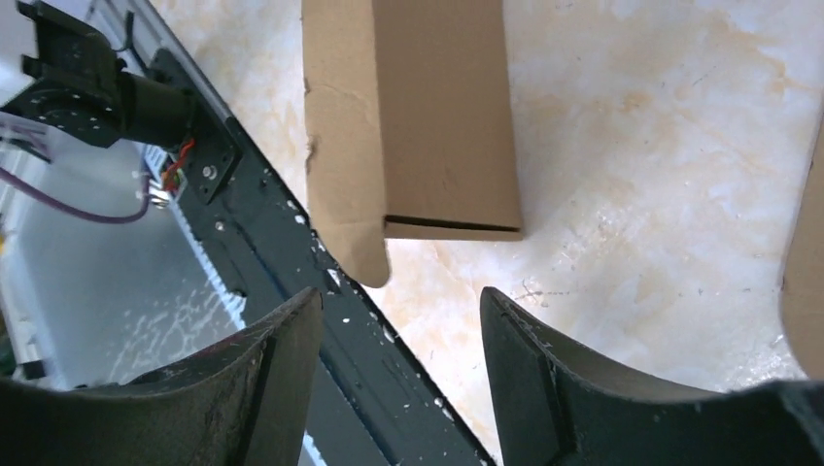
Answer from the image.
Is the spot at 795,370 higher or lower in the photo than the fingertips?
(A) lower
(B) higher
A
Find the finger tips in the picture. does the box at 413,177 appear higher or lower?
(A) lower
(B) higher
B
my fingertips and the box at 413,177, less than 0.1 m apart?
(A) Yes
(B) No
A
